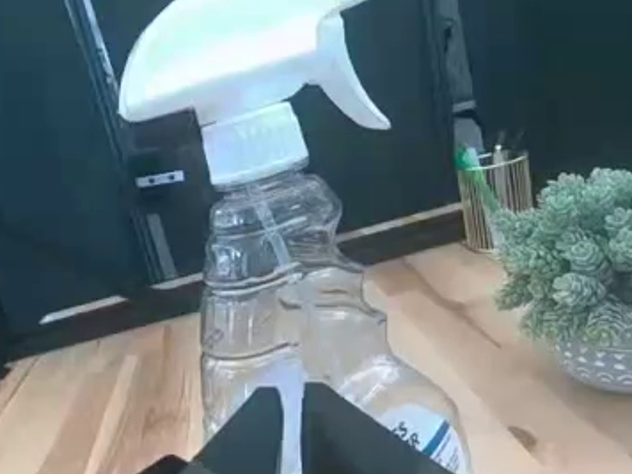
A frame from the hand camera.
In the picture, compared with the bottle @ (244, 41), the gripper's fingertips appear lower.
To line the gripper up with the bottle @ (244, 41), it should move 0.8cm to the left and 7.2cm up.
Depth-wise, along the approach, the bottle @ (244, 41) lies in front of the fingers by 10.8cm.
